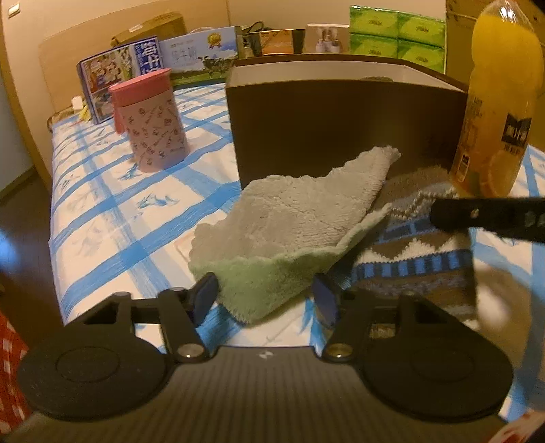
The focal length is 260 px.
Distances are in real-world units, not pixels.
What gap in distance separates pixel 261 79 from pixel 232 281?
1.236 feet

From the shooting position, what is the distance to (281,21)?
1.233 meters

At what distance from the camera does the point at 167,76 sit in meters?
0.291

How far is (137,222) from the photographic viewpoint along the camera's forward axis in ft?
0.839

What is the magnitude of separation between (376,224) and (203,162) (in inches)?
9.82

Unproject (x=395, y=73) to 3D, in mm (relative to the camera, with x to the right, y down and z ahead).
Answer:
(256, -283, 398)

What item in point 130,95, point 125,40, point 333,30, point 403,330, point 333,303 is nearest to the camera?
point 403,330

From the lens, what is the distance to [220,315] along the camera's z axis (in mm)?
170

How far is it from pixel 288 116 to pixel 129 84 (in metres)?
0.216

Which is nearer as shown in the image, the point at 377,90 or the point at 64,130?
the point at 377,90

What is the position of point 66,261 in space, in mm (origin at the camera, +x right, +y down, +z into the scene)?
(-225, 51, 218)

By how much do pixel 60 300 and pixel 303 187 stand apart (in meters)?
0.265

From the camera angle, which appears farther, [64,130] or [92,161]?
[64,130]

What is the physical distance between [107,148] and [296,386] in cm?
55.4

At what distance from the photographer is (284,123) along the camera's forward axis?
0.221 meters

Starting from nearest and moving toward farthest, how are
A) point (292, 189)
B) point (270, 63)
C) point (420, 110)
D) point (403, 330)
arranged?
point (403, 330), point (292, 189), point (420, 110), point (270, 63)

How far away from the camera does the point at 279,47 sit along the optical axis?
679 millimetres

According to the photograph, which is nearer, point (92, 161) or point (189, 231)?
point (189, 231)

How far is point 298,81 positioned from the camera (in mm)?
195

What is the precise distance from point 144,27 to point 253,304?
1548 mm

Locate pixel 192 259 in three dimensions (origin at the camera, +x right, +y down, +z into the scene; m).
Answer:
(-0.058, 0.034, 0.191)

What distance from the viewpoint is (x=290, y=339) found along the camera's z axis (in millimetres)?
153

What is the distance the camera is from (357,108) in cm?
21.3
